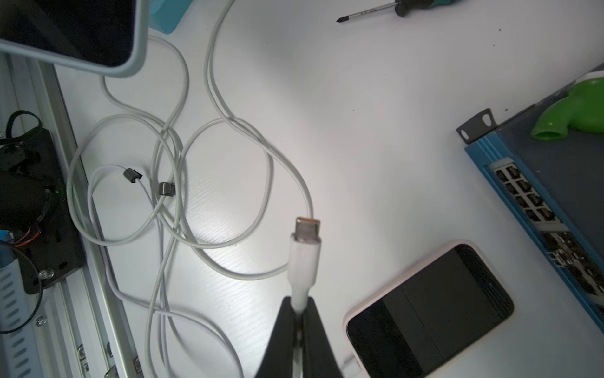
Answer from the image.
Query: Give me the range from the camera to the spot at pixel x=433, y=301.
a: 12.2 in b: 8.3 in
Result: b: 8.3 in
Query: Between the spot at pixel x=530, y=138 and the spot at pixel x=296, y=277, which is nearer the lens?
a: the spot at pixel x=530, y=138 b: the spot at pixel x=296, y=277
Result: b: the spot at pixel x=296, y=277
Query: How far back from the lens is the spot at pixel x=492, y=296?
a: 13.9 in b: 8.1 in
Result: b: 8.1 in
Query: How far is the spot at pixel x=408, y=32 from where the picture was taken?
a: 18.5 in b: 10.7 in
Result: b: 10.7 in
